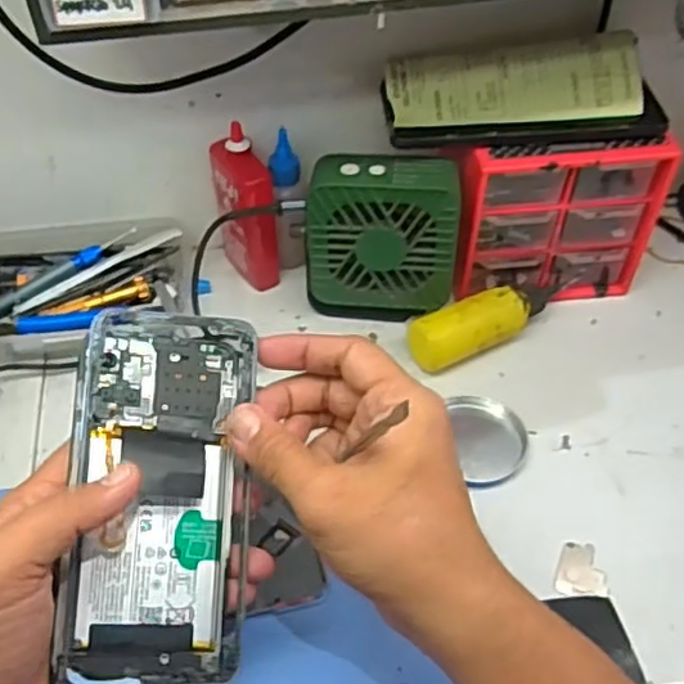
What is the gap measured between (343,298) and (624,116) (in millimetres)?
207

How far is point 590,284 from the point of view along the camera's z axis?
576 mm

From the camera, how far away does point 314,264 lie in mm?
526

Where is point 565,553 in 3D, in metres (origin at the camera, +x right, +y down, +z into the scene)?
(0.124, 0.119, 0.442)

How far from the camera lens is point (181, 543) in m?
0.343

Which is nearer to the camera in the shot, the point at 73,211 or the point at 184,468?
the point at 184,468

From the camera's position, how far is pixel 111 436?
0.344 metres

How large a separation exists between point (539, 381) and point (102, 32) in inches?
13.25

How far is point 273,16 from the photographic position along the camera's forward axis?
1.220 ft

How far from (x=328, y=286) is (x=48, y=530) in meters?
0.294

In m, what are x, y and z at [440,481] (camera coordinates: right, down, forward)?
(0.039, 0.056, 0.315)

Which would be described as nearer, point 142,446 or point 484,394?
point 142,446

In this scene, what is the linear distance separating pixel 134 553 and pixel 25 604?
0.205 ft

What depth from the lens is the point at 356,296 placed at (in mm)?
542

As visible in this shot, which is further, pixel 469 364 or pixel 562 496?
pixel 469 364

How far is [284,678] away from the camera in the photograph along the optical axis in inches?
15.01

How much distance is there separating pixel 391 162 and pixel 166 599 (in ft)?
0.992

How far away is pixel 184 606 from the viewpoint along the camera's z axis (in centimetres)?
33.8

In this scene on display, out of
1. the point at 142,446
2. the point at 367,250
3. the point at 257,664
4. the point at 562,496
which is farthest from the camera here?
the point at 367,250

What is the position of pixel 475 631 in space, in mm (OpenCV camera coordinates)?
(50, 111, 298)

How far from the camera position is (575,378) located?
0.526m

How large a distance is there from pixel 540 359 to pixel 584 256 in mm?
77

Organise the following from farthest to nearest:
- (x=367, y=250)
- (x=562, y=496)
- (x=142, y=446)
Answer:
(x=367, y=250)
(x=562, y=496)
(x=142, y=446)
